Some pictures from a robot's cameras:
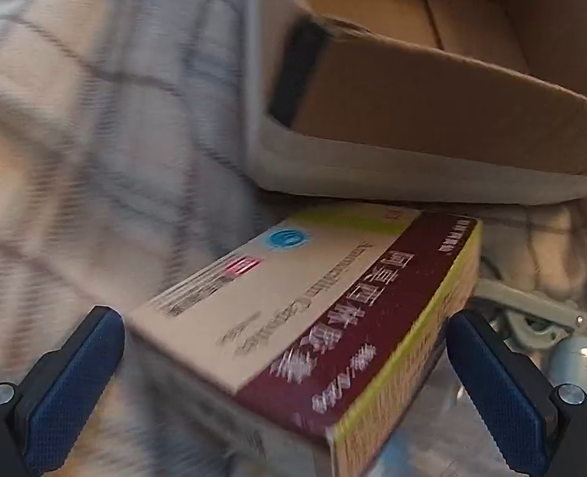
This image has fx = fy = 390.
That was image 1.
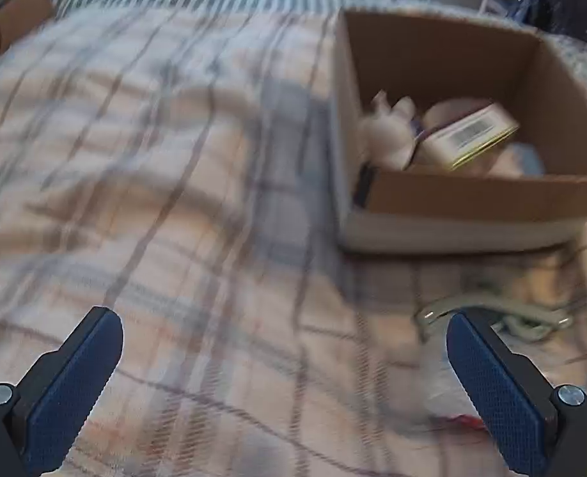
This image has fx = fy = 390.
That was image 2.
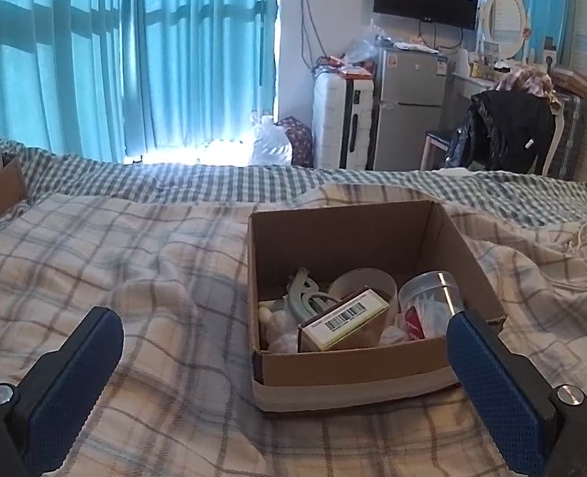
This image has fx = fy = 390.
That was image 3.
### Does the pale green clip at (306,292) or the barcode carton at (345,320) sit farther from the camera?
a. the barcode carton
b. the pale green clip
b. the pale green clip

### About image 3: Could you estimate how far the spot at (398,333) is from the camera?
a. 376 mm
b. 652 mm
a. 376 mm

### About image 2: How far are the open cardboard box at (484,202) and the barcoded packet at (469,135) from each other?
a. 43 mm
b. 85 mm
a. 43 mm

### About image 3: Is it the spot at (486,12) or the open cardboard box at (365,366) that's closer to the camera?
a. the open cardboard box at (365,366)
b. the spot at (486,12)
a. the open cardboard box at (365,366)

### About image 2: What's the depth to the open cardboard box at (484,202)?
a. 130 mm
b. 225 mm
b. 225 mm

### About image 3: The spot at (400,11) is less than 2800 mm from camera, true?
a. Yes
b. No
a. Yes

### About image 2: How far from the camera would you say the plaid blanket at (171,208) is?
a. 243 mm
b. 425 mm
a. 243 mm

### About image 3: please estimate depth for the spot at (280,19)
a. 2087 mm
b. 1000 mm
a. 2087 mm

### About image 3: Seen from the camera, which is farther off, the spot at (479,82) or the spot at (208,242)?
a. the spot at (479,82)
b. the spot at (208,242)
a. the spot at (479,82)

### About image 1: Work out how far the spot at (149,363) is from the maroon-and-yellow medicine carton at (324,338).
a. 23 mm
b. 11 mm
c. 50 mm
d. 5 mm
c. 50 mm

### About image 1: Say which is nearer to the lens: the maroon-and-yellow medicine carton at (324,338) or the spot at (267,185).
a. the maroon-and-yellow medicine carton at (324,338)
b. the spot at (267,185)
a. the maroon-and-yellow medicine carton at (324,338)

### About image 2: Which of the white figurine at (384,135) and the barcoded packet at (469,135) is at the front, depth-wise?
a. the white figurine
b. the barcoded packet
b. the barcoded packet

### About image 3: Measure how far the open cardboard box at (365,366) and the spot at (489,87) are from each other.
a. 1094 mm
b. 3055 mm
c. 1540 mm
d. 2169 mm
d. 2169 mm

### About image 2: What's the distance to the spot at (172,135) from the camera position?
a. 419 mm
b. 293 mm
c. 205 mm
b. 293 mm

